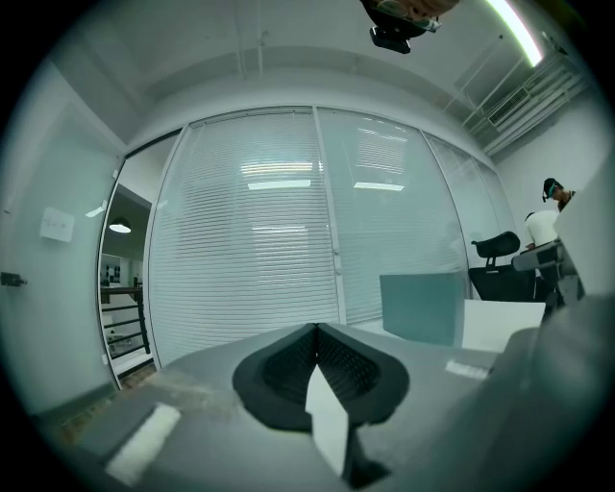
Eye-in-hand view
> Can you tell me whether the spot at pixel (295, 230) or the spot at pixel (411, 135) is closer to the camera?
spot at pixel (295, 230)
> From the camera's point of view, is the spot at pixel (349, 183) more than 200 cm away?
no
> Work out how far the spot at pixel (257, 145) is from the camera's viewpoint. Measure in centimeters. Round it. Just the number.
81
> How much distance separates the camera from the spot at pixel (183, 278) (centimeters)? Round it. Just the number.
61
